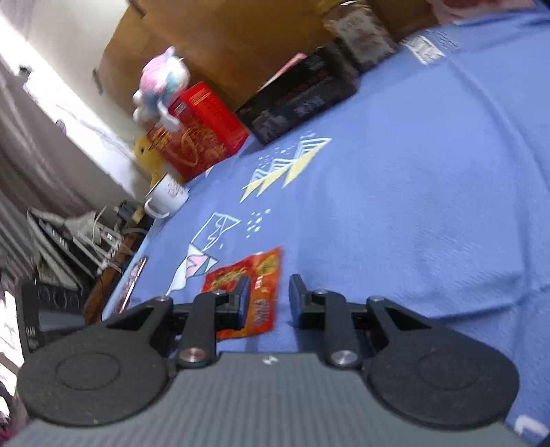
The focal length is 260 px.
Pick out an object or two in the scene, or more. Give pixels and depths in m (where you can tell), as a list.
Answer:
- red gift bag (199, 133): 0.571 m
- plush toy (162, 85): 0.483 m
- white mug (168, 195): 0.579 m
- packet (254, 282)

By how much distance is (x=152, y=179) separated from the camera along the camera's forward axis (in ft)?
2.383

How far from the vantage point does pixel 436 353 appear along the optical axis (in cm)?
4.9

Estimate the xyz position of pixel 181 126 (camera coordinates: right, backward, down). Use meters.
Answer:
(-0.211, -0.565, -0.230)

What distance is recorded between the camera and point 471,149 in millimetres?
116

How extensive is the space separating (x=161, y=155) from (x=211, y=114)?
0.214 metres

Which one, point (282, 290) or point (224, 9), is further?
point (224, 9)

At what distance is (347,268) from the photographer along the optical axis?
5.64 inches

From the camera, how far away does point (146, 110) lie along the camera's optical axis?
0.549 meters

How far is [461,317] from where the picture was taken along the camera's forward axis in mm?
78

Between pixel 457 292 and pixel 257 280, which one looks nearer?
pixel 457 292

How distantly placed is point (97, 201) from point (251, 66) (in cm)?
89.8

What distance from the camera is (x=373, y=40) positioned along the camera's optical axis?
326 mm

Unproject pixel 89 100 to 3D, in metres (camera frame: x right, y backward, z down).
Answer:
(-0.693, -0.729, -0.468)

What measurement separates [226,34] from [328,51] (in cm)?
32.7

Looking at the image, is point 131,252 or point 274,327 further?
point 131,252

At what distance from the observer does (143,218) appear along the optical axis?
87.0 cm

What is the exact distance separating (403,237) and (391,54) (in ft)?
1.251
